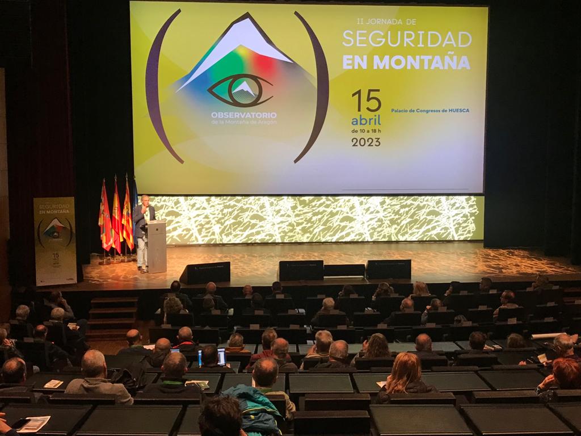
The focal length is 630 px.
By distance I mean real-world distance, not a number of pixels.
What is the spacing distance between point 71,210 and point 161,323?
2751 mm

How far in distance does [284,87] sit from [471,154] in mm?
3938

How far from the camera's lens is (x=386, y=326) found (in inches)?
276

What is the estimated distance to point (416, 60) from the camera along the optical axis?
39.9 feet

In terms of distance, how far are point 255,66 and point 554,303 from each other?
6.94 metres

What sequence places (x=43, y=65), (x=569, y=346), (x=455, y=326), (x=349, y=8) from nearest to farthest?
(x=569, y=346) → (x=455, y=326) → (x=43, y=65) → (x=349, y=8)

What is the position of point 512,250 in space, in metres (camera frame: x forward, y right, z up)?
(12.55, 4.42, -0.64)

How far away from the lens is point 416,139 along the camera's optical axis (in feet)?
40.5

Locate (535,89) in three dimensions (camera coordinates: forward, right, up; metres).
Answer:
(12.58, 4.90, 2.56)

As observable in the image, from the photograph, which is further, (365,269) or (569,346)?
(365,269)

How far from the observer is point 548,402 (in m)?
3.56

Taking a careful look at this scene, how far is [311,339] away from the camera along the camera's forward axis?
724 cm

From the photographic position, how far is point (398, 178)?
40.7 feet

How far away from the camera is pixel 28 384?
167 inches

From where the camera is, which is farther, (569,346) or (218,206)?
(218,206)

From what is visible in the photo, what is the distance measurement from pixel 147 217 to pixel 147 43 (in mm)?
3327

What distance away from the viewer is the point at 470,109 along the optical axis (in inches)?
489

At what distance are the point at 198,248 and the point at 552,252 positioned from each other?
6785 millimetres

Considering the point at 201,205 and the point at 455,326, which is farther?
the point at 201,205

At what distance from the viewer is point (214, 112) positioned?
39.4 ft

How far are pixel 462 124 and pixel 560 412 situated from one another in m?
10.1

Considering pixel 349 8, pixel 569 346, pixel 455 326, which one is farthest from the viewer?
pixel 349 8

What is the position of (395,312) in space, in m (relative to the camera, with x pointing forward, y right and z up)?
(7.29, 1.21, -1.09)
